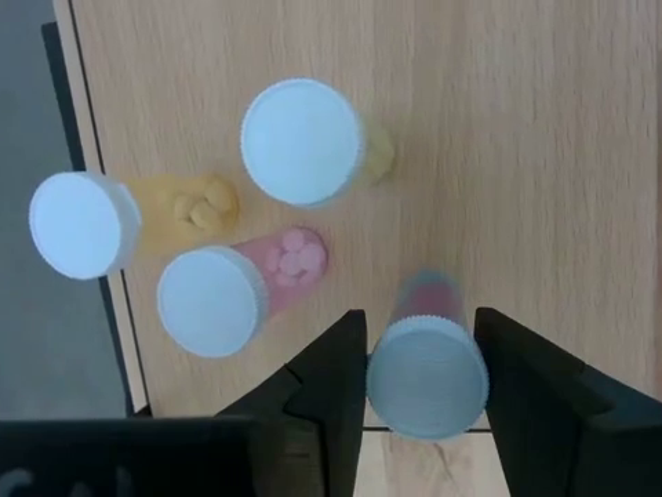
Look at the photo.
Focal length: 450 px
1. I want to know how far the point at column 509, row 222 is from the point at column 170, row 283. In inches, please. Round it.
4
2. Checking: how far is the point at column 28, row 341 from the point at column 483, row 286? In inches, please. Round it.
60
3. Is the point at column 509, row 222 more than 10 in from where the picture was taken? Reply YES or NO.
NO
